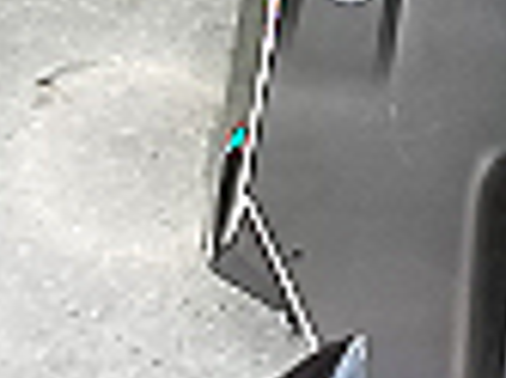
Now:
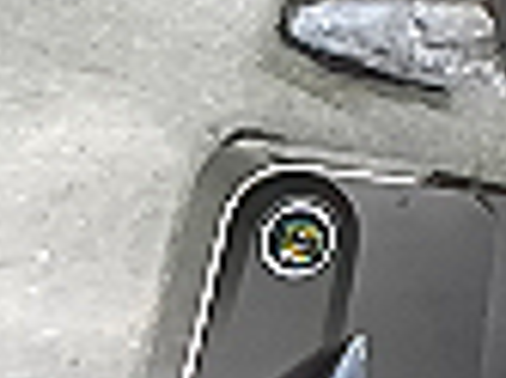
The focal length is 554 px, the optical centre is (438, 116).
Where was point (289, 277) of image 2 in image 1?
[343, 4]
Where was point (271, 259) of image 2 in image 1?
out of view
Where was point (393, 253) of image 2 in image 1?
out of view
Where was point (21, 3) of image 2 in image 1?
out of view
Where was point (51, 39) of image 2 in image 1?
out of view
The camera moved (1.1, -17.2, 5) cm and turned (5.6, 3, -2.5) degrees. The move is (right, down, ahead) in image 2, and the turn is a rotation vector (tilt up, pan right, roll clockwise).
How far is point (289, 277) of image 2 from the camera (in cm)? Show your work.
Same point in image 1: (343, 4)
Lens distortion: small
With the camera's turn undone = (343, 4) rotated by (-5.6, -3, 2.5) degrees = (318, 54)
Disparity in y = 54 - 277 = -223 px
Pixels from centre = 54 - 116 = -62 px
Depth = (focal length · move down - pixels from centre · move ahead) / disparity = (554 · (-17.2) - (-62) · 5) / (-223) = (-9528.8 - (-310)) / (-223) = -9218.8 / (-223) = 41.3 cm
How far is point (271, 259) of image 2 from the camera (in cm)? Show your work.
Same point in image 1: out of view, so can't triangulate
Estimated depth ≈ 40.3 cm
